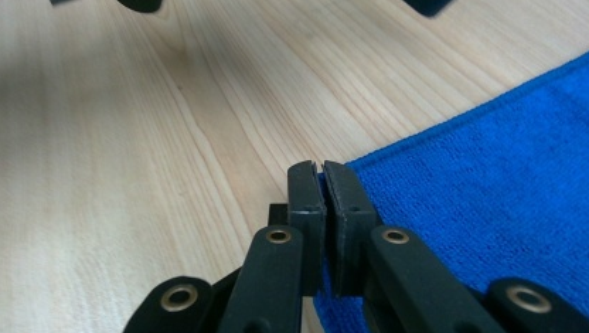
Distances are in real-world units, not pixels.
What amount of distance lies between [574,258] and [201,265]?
136 millimetres

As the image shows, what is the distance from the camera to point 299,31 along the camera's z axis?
186 mm

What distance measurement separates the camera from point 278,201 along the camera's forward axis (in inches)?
5.12

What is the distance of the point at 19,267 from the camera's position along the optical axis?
12.3 cm

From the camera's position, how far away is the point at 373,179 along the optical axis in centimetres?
13.2

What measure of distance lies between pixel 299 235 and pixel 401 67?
0.130 metres

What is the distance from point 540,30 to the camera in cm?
17.3

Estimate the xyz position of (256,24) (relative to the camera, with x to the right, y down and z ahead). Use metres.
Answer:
(-0.024, -0.089, 0.192)

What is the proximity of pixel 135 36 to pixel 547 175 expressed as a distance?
23.4 cm

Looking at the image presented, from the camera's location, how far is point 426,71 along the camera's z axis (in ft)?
0.533

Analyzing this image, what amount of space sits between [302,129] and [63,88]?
0.467 feet

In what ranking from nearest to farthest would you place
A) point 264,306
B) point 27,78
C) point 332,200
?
point 264,306
point 332,200
point 27,78

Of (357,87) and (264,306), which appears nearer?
(264,306)

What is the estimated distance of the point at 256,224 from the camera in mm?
126

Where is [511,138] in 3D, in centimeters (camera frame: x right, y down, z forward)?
(9.7, -1.3, 13.7)

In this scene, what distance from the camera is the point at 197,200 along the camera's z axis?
133mm

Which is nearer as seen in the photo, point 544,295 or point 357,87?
point 544,295

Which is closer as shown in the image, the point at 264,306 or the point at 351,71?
the point at 264,306

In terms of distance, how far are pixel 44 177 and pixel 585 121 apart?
251 millimetres

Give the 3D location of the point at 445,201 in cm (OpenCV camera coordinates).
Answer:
(6.1, 1.4, 12.4)

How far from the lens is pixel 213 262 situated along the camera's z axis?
11.9cm

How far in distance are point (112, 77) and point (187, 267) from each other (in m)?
0.125

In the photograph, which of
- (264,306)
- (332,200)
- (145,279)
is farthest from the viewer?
(145,279)
